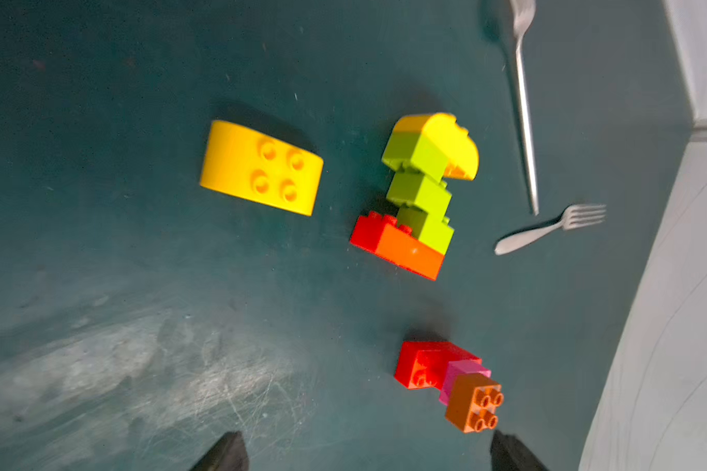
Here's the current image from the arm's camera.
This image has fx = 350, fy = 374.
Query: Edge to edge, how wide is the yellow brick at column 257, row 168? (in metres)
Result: Somewhere near 0.031 meters.
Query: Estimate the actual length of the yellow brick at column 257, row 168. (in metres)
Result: 0.059 meters, roughly.
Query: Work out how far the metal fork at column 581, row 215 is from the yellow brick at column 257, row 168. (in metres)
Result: Around 0.431 meters.
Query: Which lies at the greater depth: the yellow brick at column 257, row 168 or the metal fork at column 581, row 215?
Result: The metal fork is the more distant one.
